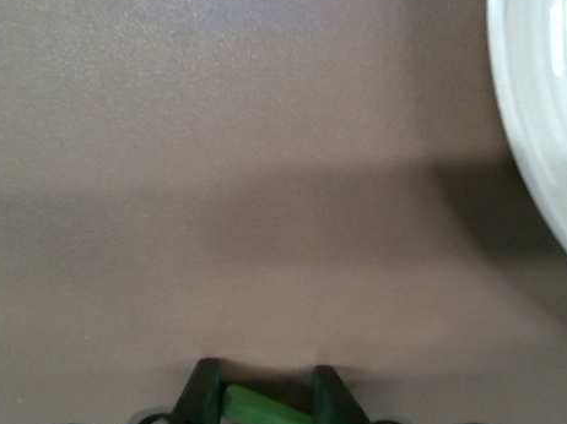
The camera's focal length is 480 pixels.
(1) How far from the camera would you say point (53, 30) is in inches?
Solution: Approx. 5.5in
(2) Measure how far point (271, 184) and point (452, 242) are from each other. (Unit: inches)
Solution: Approx. 2.2in
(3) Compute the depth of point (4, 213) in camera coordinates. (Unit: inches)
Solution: Approx. 6.1in
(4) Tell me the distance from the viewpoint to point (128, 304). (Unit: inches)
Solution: Approx. 6.1in
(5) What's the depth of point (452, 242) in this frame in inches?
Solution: Approx. 5.4in
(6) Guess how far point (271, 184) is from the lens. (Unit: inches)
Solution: Approx. 5.6in
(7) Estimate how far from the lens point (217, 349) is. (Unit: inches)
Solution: Approx. 6.1in
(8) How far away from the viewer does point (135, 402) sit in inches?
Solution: Approx. 6.4in
